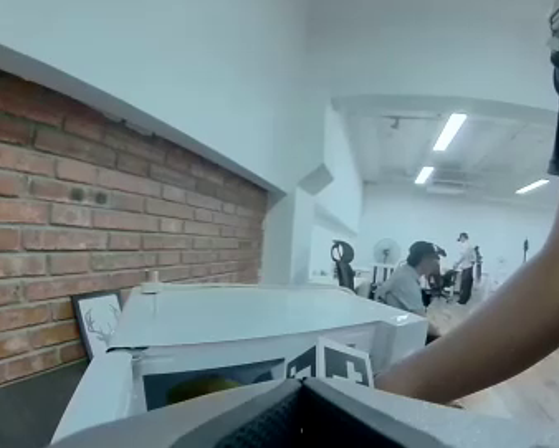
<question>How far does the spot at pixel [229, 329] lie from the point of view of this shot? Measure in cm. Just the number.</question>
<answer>28.1</answer>
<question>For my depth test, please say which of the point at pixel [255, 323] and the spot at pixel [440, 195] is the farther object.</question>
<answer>spot at pixel [440, 195]</answer>
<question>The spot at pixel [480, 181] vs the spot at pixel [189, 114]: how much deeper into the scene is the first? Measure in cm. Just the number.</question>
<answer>330.8</answer>
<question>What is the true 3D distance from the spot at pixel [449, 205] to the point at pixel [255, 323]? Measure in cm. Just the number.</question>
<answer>521.0</answer>
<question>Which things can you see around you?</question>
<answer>Brick wall, framed picture, people, fan, ceiling lights, a bare arm</answer>
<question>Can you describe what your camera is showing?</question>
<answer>A white piece of furniture stands by a brick wall, with a bare arm reaching in from the right and people in a bright room behind.</answer>
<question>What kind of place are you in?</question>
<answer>An indoor workspace with white walls</answer>
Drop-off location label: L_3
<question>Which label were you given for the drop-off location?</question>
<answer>The drop-off location label is L_3.</answer>
